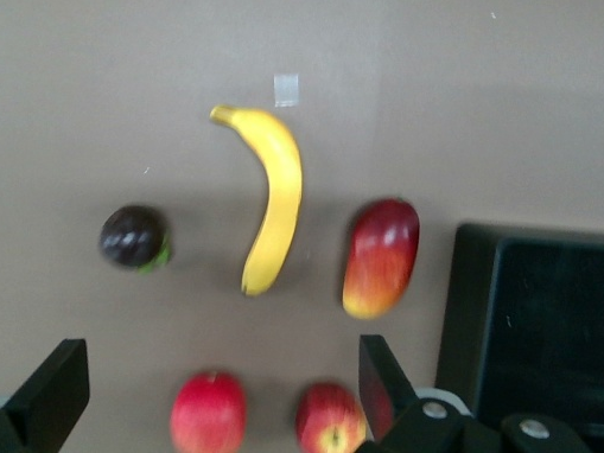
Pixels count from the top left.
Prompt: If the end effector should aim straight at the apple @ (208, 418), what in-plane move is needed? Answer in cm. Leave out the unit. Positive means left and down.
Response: 3.5, 19.5

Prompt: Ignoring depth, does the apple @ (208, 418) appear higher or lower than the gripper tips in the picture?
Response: lower

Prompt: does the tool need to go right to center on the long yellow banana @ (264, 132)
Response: yes

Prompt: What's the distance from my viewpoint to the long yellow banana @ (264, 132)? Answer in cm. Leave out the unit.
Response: 43.2

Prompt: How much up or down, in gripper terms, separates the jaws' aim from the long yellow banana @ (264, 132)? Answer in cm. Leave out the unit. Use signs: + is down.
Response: -7.7

